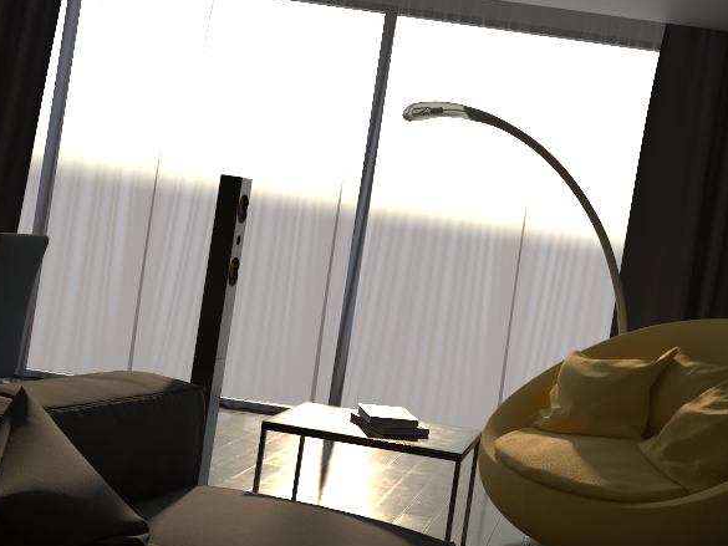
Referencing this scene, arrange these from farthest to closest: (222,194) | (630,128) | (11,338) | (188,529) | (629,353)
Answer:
(630,128)
(629,353)
(11,338)
(222,194)
(188,529)

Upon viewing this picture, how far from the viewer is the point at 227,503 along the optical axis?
2819 mm

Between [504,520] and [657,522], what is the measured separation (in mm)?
1162

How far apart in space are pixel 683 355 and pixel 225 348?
80.8 inches

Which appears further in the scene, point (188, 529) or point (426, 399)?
point (426, 399)

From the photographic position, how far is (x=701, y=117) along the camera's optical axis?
5.82 m

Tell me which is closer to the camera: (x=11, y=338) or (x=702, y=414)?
(x=702, y=414)

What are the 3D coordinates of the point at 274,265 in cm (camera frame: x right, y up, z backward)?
(-52, 5, -659)

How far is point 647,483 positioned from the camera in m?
3.86

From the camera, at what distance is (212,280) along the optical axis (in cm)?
354

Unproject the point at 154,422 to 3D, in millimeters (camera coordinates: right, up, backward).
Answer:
(-535, -385, -2950)

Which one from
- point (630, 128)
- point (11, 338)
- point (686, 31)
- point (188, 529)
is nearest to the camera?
point (188, 529)

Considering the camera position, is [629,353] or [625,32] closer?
[629,353]

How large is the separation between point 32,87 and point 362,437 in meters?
4.20

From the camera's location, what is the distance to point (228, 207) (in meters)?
3.53

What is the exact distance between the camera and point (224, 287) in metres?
3.53

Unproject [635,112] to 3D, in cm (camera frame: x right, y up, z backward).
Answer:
(159, 95, -629)

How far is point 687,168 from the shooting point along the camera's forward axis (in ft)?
19.3

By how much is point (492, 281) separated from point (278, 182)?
4.59 feet

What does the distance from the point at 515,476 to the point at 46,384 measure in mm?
1985

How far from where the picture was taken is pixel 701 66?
19.3 feet

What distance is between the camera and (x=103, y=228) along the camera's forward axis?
6.73 m

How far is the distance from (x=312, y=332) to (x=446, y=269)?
0.87 meters
